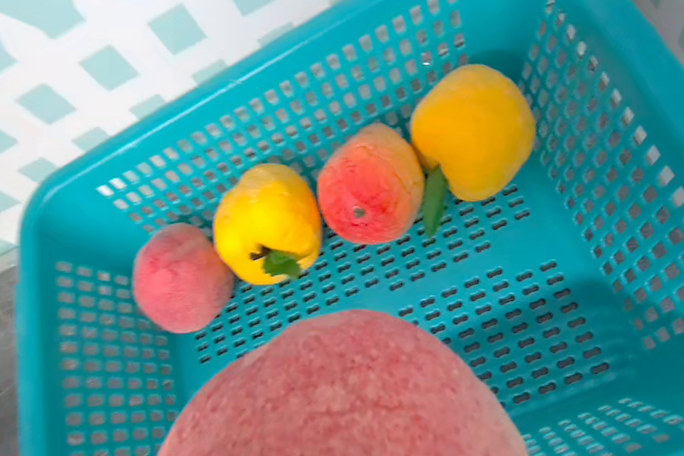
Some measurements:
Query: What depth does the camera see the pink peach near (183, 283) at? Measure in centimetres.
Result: 30.7 centimetres.
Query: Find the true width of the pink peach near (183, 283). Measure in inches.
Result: 2.4 inches.
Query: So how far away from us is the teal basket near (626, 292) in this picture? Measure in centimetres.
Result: 25.0 centimetres.
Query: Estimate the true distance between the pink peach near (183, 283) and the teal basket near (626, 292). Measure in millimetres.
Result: 267 millimetres.
